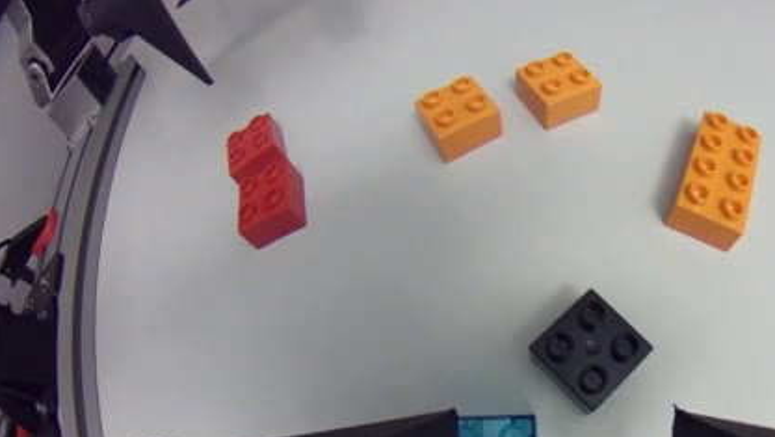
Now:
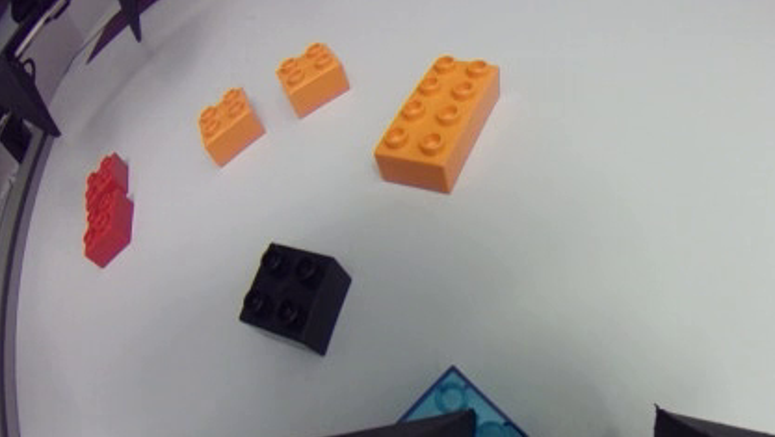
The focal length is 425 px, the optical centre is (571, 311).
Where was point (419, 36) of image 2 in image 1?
[654, 67]
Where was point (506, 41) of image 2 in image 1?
[738, 97]
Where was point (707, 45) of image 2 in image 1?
out of view
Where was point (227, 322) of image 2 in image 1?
[492, 347]
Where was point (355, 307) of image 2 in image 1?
[654, 350]
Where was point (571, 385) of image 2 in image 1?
out of view
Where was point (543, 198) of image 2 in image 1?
out of view
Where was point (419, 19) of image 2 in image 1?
[646, 46]
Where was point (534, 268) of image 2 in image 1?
out of view
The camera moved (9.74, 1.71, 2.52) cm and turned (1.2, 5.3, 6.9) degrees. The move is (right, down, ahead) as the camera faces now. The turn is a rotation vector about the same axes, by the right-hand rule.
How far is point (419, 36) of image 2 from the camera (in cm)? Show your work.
In image 1: (654, 67)
Lens distortion: too large to triangulate
Depth by eye ≈ 19.2 cm
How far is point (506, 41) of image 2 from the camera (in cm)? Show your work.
In image 1: (738, 97)
Lens distortion: too large to triangulate
Depth by eye ≈ 19.6 cm
